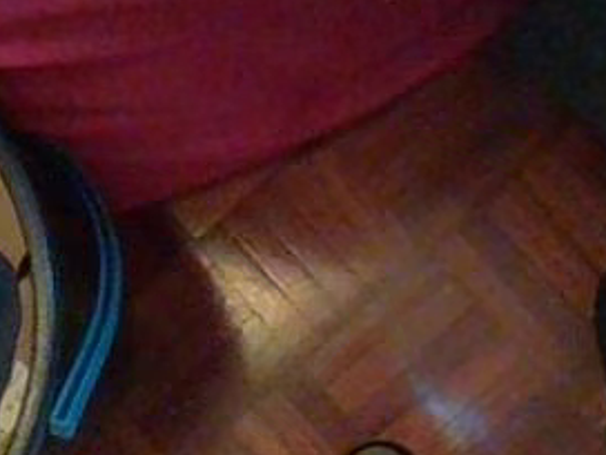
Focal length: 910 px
**Question:** Estimate how far from the lens pixel (246,402) is.
**Answer:** Approx. 0.642 m

**Question:** need distance pixel (411,369) to pixel (219,378)
**Answer:** Approx. 0.138 m

**Question:** Estimate how far from the lens pixel (52,248) is.
**Answer:** Approx. 0.404 m

**Question:** I'd like the distance from the camera to pixel (219,378).
**Answer:** Approx. 0.645 m

**Question:** Please tell me the depth of pixel (65,373) as seen from the camera.
**Answer:** Approx. 0.390 m

**Question:** How far from the camera would you say pixel (393,217) is?
**Answer:** Approx. 0.653 m

**Question:** What's the range from the camera to pixel (582,166)?
**Answer:** Approx. 0.655 m

